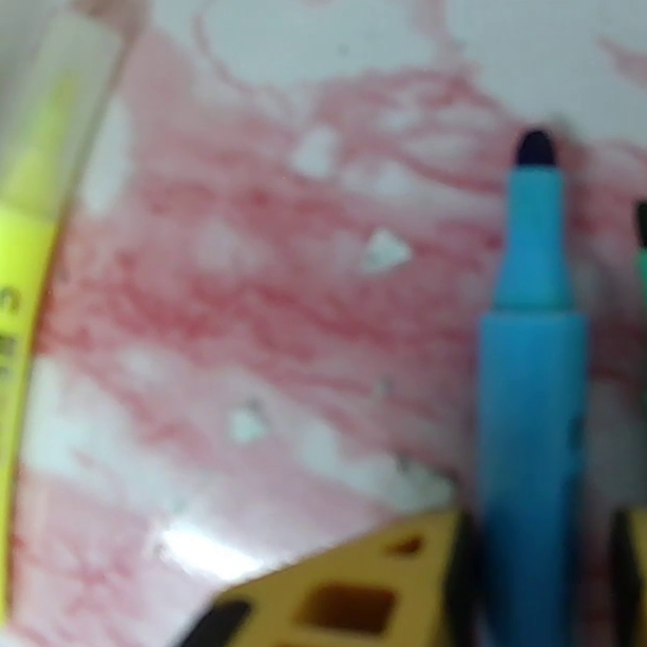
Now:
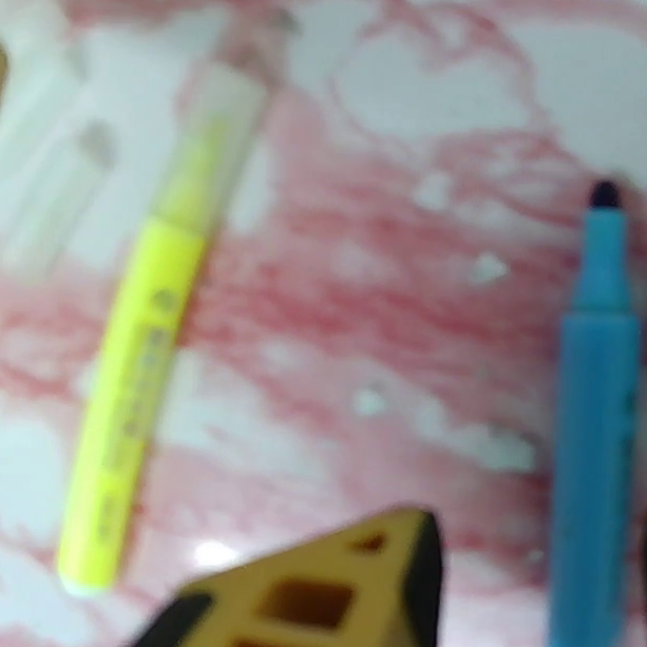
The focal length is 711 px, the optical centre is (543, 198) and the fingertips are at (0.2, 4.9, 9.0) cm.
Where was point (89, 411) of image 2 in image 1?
out of view
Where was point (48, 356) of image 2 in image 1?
out of view
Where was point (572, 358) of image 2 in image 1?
[498, 369]
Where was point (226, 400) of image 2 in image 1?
[89, 419]
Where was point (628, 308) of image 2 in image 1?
[570, 302]
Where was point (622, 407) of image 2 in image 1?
[565, 437]
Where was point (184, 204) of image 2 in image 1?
[27, 182]
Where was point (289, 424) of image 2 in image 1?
[159, 451]
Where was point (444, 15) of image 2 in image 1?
out of view
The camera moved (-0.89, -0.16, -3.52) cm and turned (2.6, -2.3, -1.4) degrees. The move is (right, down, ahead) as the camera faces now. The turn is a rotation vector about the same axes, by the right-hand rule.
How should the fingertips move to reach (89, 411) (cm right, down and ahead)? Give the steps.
In image 1: out of view, so can't triangulate
Depth ~ 12.5 cm
Right of the camera ~ -10.0 cm
Down from the camera ~ 4.7 cm
Offset = (right, down, depth) - fingertips = (-10.0, 4.7, 12.5) - (0.2, 4.9, 9.0) = (-10.2, -0.2, 3.5) cm
Between the fingers? no
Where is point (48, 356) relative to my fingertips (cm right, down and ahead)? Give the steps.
In image 1: out of view, so can't triangulate
Depth ~ 14.0 cm
Right of the camera ~ -12.5 cm
Down from the camera ~ 4.0 cm
Offset = (right, down, depth) - fingertips = (-12.5, 4.0, 14.0) - (0.2, 4.9, 9.0) = (-12.7, -0.9, 5.0) cm
Between the fingers? no
